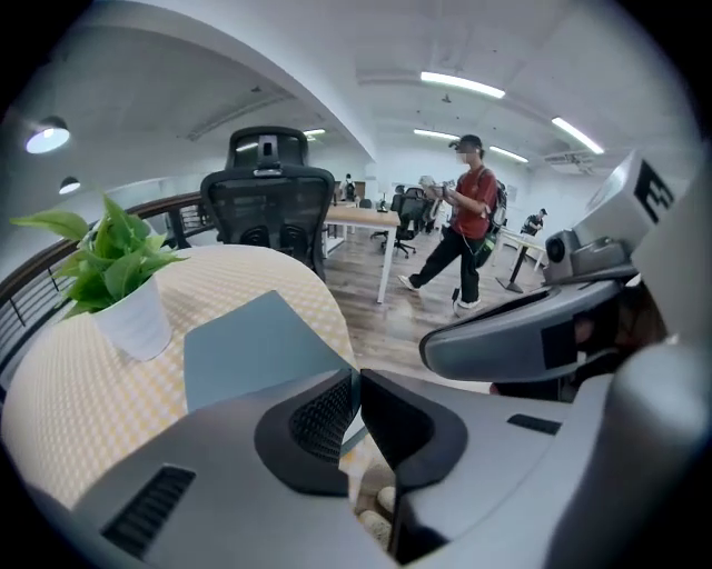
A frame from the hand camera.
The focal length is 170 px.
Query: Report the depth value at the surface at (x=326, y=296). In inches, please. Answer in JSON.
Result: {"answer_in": 11.6}
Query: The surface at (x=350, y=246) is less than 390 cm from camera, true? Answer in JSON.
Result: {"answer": true}
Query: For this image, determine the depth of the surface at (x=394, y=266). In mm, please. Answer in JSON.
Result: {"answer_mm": 2366}
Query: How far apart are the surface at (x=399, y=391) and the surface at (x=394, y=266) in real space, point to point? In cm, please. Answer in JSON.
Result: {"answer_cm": 238.4}
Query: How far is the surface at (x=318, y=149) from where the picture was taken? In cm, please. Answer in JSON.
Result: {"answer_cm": 406.0}
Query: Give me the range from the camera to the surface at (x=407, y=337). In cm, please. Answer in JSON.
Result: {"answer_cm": 120.4}
